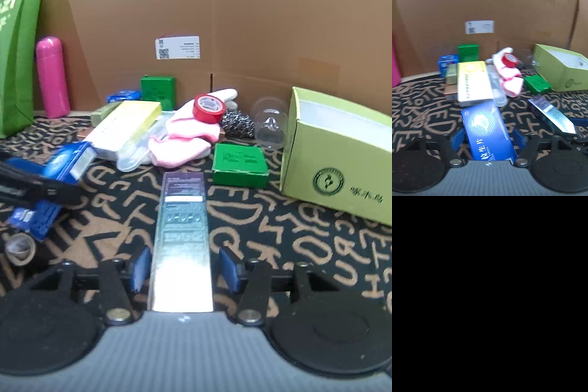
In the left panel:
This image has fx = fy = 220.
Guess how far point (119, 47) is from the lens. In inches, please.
13.4

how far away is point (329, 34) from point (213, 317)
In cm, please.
35.0

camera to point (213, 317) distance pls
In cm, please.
6.0

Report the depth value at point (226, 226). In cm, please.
18.5

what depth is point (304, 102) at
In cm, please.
28.6

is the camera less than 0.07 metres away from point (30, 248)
no

